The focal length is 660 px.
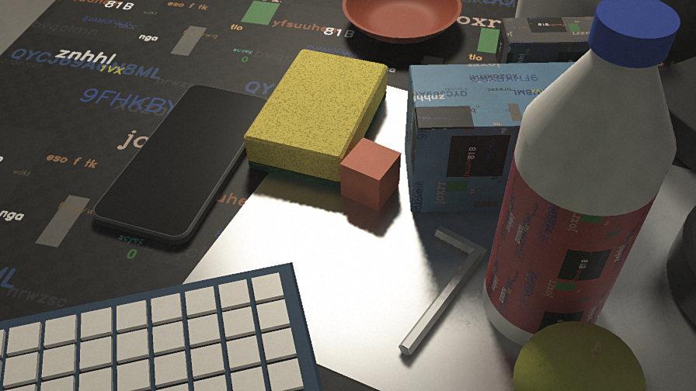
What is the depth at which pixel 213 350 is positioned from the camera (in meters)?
0.352

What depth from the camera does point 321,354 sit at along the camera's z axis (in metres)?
0.368

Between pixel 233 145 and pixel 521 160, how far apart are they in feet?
0.782

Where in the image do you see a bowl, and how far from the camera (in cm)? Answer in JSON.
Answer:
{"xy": [401, 18], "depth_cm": 58.8}

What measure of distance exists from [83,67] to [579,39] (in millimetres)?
389

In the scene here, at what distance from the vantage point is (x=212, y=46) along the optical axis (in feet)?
1.872

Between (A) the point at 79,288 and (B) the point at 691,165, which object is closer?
(A) the point at 79,288

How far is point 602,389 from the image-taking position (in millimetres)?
295

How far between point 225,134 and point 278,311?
165 mm

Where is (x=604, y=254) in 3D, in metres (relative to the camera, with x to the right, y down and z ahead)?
(0.118, 0.027, 0.304)

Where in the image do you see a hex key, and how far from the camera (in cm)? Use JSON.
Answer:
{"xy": [448, 288], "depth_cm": 38.7}

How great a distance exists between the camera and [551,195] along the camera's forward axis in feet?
0.938

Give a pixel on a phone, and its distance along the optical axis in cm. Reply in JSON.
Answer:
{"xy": [181, 166], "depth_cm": 46.0}

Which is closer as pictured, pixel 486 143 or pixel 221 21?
pixel 486 143

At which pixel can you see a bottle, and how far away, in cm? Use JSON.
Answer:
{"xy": [583, 174], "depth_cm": 27.1}

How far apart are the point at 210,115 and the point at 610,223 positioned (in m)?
0.308

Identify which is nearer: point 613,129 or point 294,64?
point 613,129

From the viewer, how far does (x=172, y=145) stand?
47.4cm

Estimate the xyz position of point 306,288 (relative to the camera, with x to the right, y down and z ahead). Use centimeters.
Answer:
(-2.5, 5.6, 39.8)

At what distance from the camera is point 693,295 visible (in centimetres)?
36.8

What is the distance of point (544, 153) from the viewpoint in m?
0.279
